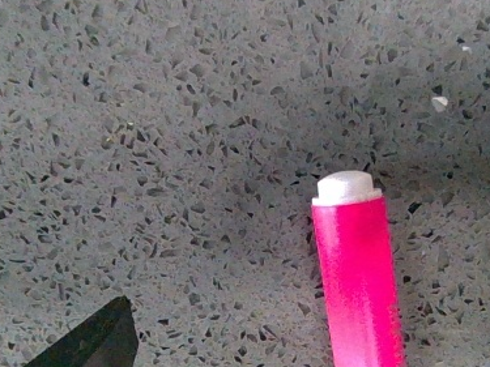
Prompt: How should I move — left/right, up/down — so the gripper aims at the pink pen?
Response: right: 0.6 centimeters; down: 0.9 centimeters

